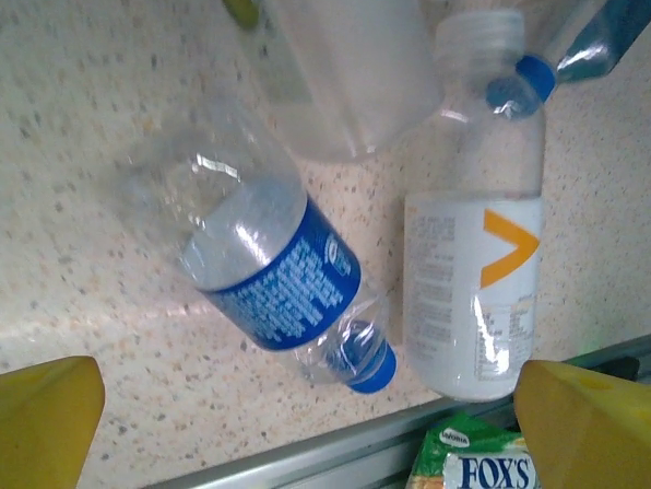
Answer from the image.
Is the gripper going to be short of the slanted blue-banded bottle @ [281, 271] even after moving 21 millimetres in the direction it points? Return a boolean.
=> True
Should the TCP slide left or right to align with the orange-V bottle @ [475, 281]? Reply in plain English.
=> To bring the tool in line with the orange-V bottle @ [475, 281], nudge it right.
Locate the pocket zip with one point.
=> I don't see any pocket zip in this image.
